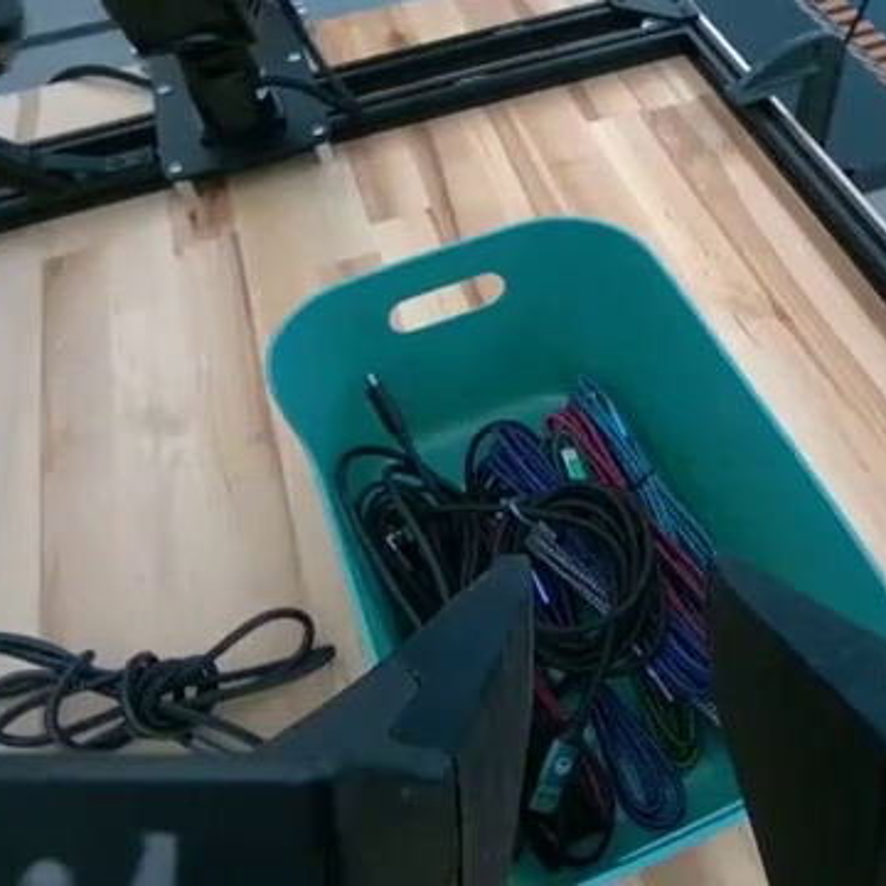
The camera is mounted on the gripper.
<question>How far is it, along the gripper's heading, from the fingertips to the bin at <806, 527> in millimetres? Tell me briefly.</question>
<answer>That'd be 192 mm.</answer>
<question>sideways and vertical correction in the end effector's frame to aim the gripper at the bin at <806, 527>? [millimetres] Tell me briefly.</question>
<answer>You'd move 90 mm to the right and 86 mm down.</answer>
